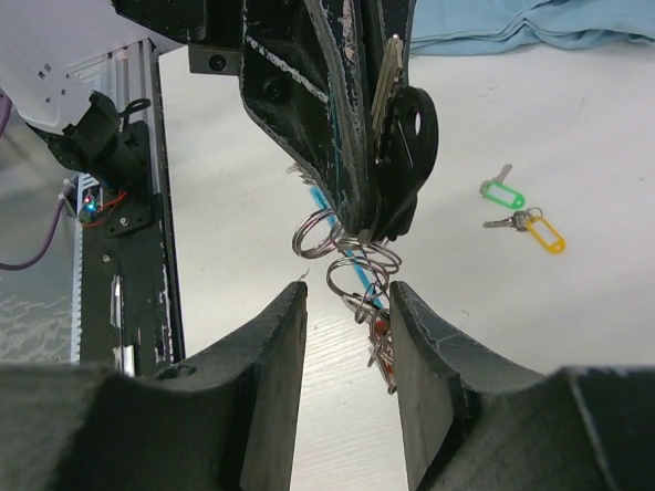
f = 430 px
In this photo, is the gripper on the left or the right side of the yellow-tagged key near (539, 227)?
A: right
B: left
B

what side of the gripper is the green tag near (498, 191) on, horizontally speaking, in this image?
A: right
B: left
A

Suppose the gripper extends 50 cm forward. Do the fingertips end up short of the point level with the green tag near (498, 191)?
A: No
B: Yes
A

